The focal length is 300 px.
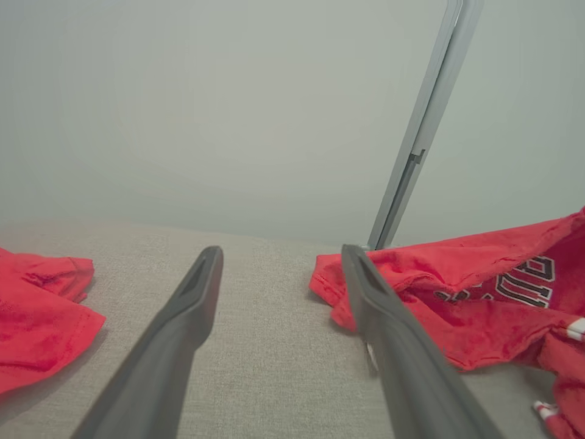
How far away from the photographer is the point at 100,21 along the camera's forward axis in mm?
484

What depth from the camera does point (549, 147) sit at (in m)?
0.707

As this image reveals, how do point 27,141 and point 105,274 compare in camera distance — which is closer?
point 105,274

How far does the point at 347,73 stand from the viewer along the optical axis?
0.590m

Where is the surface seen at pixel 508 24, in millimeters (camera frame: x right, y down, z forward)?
(434, -393, 582)

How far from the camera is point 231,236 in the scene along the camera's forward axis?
444 mm

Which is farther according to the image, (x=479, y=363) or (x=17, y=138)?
(x=17, y=138)

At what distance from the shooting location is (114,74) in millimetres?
525

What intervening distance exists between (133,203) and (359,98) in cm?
52.8

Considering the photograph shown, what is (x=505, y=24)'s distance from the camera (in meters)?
0.582

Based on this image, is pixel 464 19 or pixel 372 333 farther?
pixel 464 19

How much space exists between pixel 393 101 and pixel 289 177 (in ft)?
0.888

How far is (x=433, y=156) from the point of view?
69.7 centimetres

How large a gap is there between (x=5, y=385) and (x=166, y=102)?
51.3cm

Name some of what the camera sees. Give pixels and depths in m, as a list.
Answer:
- garment [445, 287]: 0.264 m

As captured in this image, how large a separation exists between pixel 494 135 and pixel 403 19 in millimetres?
337

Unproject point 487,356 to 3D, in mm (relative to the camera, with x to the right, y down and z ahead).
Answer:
(174, 123, 271)

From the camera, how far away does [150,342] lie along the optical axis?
2.63 inches
